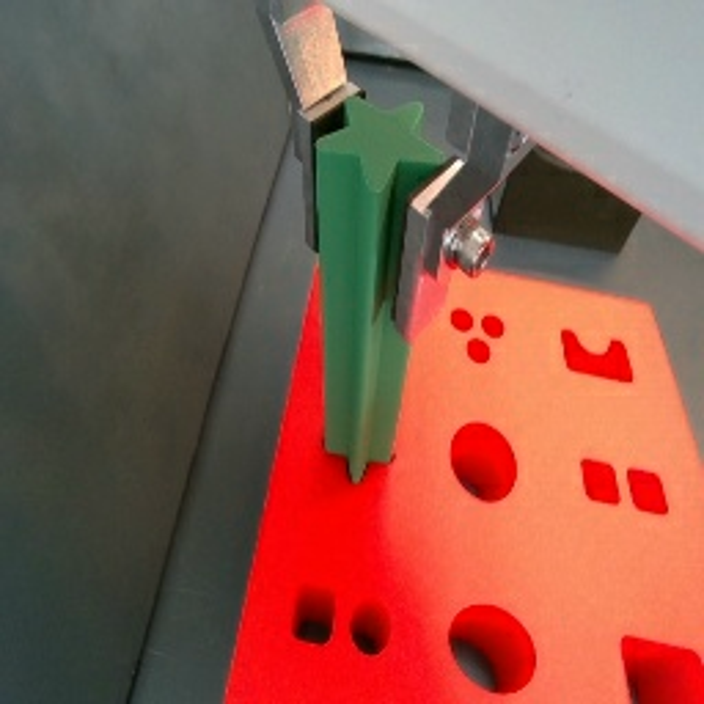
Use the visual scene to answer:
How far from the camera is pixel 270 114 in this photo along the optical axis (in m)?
0.42

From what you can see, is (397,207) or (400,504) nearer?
(397,207)

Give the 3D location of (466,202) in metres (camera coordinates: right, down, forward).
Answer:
(0.030, -0.028, 0.105)

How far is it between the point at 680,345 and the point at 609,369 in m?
0.12

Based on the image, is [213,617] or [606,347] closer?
[213,617]

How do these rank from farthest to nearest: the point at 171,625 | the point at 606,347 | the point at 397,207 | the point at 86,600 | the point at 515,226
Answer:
the point at 515,226 → the point at 606,347 → the point at 171,625 → the point at 86,600 → the point at 397,207

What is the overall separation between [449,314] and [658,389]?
0.424 ft

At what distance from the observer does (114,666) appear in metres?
0.20

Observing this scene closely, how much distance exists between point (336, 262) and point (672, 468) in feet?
0.72

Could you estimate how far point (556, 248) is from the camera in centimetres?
39.3

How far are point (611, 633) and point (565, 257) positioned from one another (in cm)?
26.8

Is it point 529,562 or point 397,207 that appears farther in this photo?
point 529,562

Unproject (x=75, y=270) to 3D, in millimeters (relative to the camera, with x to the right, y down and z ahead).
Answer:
(-147, -35, 234)

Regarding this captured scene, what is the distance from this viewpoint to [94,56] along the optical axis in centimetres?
27.6

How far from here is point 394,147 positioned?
0.12m

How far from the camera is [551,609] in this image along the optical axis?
0.20m

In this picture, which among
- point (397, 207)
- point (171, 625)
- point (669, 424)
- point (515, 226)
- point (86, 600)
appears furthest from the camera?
point (515, 226)

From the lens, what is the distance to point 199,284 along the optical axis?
301mm

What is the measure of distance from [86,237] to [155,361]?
64mm

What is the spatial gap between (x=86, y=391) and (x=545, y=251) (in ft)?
1.22

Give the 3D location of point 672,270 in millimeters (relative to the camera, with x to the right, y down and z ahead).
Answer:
(300, -58, 389)

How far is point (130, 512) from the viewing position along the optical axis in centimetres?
22.8

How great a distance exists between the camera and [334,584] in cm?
19.4
